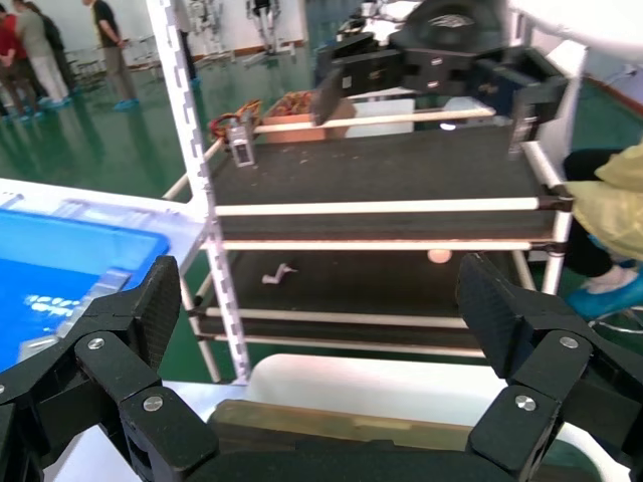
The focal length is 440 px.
Operator: Can you tell how far point column 76, row 247 is from the camera?
Robot: 51.8 centimetres
Operator: i need the depth for point column 512, row 200
Robot: 104.2 centimetres
Operator: Please estimate how far point column 76, row 247 lies from point column 430, row 335.
Robot: 105.6 centimetres
Operator: What is the Euclidean distance between point column 637, row 200 and point column 373, row 231?
Robot: 88.3 centimetres
